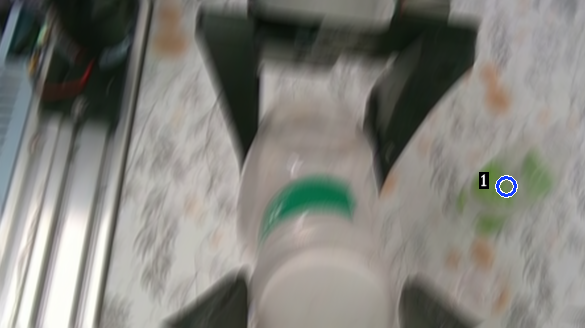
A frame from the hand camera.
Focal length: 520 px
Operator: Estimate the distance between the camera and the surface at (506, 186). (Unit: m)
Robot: ~0.486 m
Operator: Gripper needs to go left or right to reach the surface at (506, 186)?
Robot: Right
